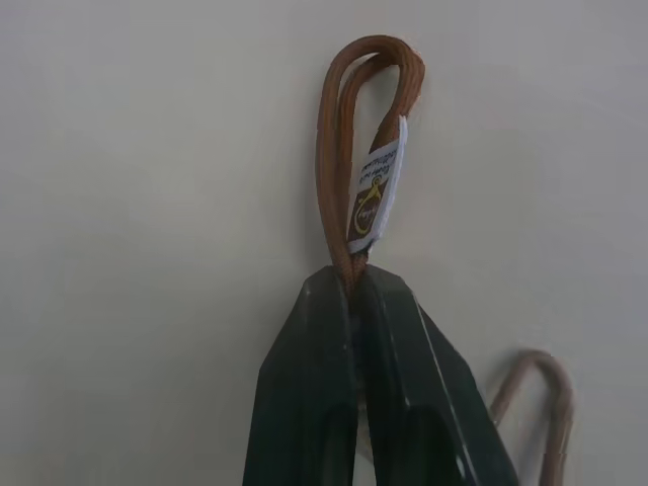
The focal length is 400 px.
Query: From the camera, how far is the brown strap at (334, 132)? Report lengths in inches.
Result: Around 4.1 in
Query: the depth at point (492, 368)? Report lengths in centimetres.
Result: Around 9.8 cm
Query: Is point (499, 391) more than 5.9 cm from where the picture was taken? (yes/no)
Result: Yes
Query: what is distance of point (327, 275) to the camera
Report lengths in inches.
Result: Around 3.2 in
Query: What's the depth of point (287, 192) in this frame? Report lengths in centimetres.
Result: Around 11.2 cm
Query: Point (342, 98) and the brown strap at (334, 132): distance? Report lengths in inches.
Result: Around 0.4 in
